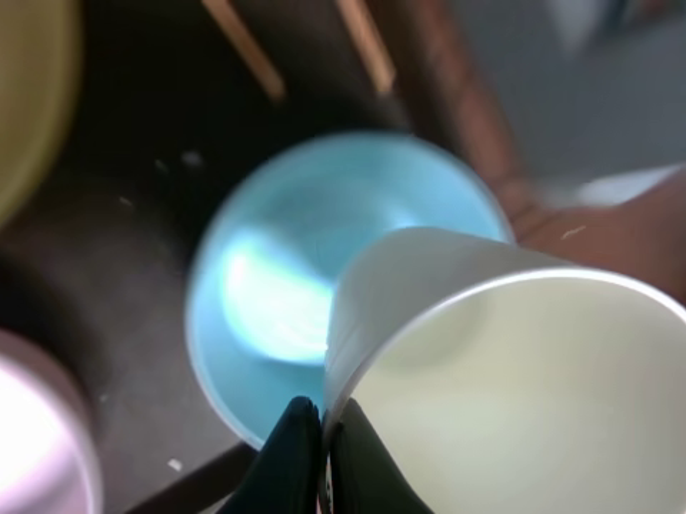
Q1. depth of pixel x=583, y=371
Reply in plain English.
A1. Approximately 0.127 m.

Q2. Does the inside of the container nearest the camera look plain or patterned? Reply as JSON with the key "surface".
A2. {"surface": "plain"}

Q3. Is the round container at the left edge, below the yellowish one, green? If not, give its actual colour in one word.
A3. Pink

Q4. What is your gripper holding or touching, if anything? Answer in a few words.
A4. The rim of a whitish cup

